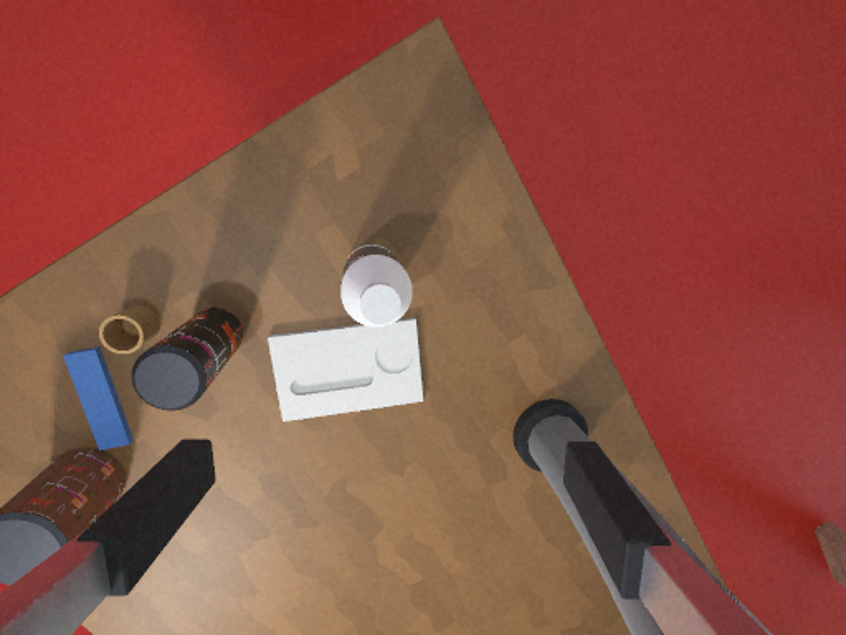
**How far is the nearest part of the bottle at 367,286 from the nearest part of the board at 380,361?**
2.4 cm.

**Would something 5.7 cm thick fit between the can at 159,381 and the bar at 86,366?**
Yes.

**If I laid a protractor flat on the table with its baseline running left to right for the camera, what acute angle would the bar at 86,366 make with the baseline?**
81°.

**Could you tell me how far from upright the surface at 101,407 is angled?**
90°.

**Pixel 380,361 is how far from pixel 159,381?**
21.9 cm.

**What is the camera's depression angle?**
73°.

